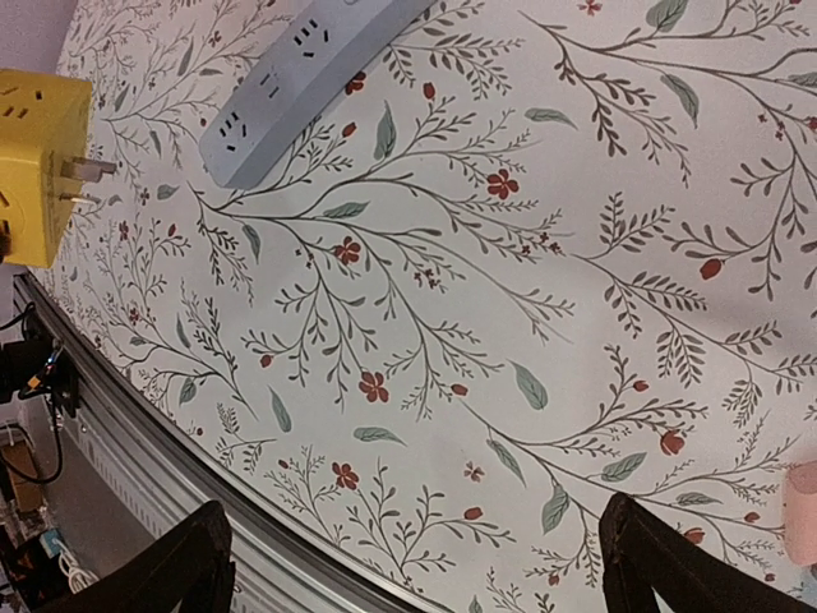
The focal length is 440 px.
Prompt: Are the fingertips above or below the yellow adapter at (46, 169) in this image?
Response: Below.

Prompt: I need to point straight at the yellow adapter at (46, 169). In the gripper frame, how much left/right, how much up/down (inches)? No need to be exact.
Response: 5 in to the left, then 3 in up.

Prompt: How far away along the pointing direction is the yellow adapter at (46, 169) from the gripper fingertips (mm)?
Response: 52 mm.

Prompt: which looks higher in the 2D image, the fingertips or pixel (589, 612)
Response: The fingertips.

